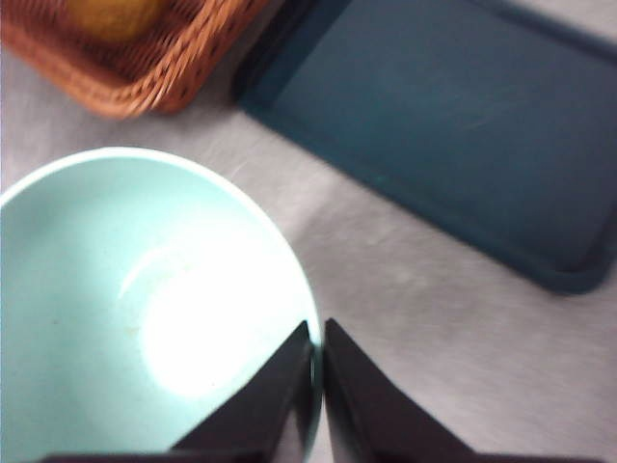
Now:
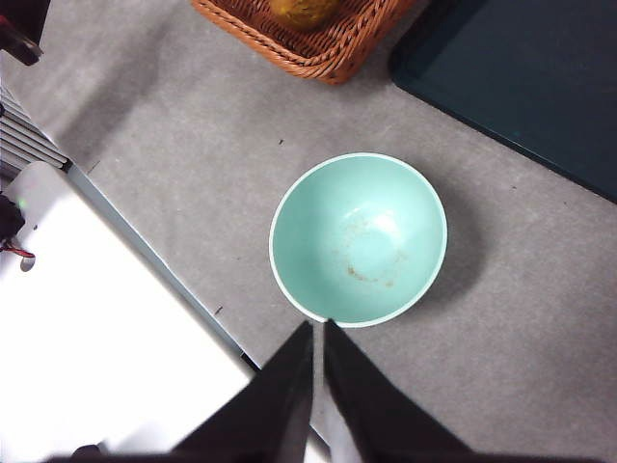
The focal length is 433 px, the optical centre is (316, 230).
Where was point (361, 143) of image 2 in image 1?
hidden
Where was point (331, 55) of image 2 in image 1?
[144, 87]
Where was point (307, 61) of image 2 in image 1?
[114, 94]
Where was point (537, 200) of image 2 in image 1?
[408, 256]
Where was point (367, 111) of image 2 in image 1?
[212, 147]
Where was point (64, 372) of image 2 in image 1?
out of view
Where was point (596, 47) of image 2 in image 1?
[463, 71]
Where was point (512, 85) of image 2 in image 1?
[374, 117]
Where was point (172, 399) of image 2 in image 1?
out of view
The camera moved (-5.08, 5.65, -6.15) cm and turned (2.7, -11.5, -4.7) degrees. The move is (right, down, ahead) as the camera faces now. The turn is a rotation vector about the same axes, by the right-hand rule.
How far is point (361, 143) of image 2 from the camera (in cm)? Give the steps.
Match in image 1: hidden, so can't triangulate
Depth by eye ≈ 37.1 cm
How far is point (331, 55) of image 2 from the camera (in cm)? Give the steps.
Match in image 1: (144, 87)
Lens distortion: small
With the camera's turn undone = (144, 87) rotated by (-2.7, 11.5, 4.7) degrees = (250, 107)
Parallax in x = 250 − 331 = -81 px
Pixels from centre = 250 − 316 = -66 px
Depth = (focal length × move right − pixels from centre × move ahead) ÷ parallax = (433 × (-5.08) − (-66) × (-6.15)) ÷ (-81) = (-2199.64 − 405.9) ÷ (-81) = -2605.54 ÷ (-81) = 32.2 cm
